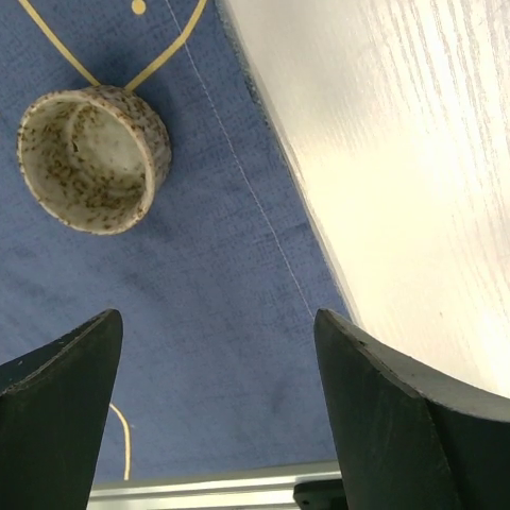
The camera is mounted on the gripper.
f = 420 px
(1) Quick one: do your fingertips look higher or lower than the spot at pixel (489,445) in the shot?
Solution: Higher.
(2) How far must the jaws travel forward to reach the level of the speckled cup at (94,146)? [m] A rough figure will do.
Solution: Approximately 0.12 m.
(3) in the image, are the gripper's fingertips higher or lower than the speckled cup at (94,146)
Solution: Lower.
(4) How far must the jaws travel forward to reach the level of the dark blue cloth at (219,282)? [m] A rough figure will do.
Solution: Approximately 0.08 m.
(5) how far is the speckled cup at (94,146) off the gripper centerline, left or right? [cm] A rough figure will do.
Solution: 7 cm to the left.
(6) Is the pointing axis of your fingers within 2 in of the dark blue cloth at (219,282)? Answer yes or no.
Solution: No.
